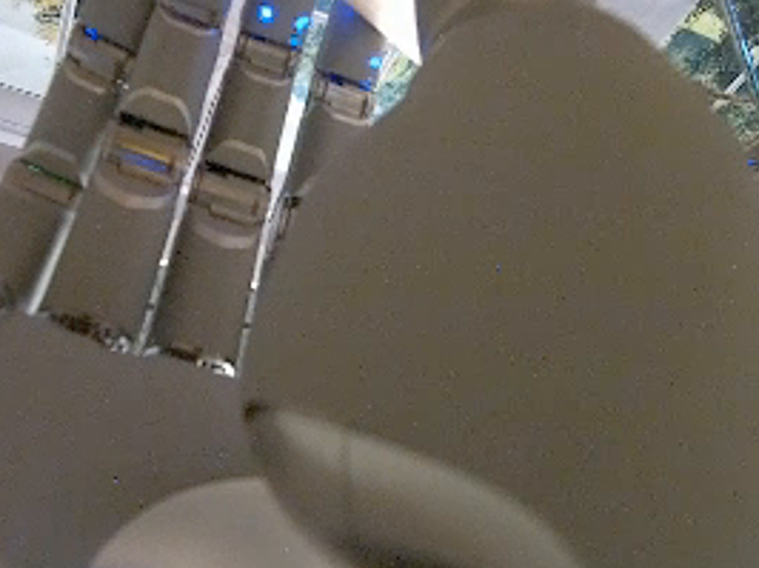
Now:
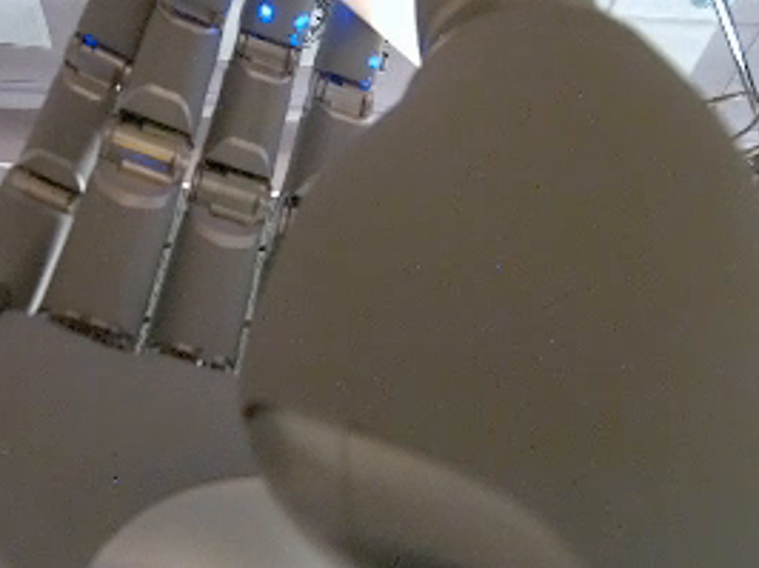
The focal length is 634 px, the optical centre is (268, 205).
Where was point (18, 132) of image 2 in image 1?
out of view
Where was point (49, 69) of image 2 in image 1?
out of view
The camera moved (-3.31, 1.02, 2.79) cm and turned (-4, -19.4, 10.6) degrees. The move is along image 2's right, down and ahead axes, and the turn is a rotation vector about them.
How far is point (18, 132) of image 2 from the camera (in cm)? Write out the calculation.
Same point in image 1: out of view, so can't triangulate
Estimated depth ~ 86.5 cm
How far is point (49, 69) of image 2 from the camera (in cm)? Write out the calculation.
Same point in image 1: out of view, so can't triangulate
Estimated depth ~ 77.1 cm
